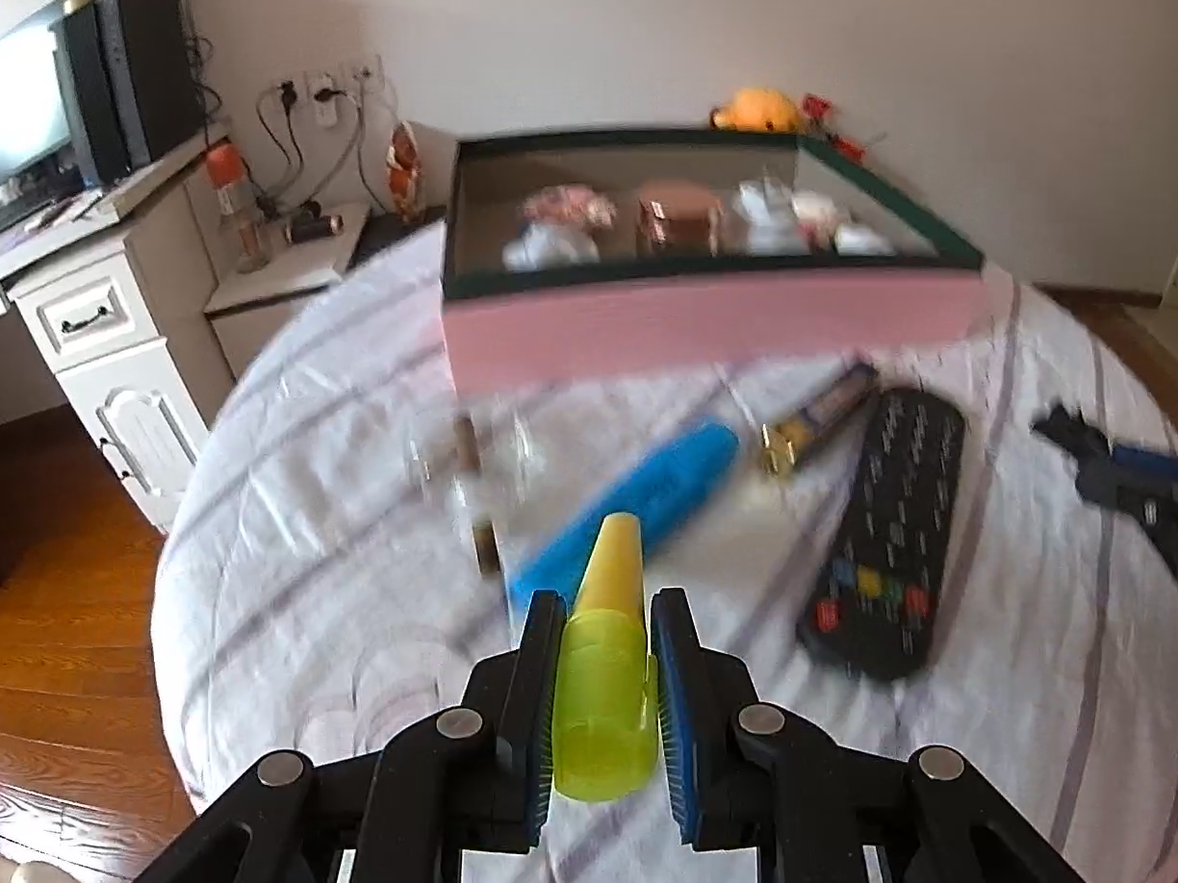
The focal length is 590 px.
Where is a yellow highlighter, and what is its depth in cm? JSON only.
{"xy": [607, 675], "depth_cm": 9.4}
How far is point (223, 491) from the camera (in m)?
0.212
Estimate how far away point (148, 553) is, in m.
1.020
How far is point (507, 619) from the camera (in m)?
0.176
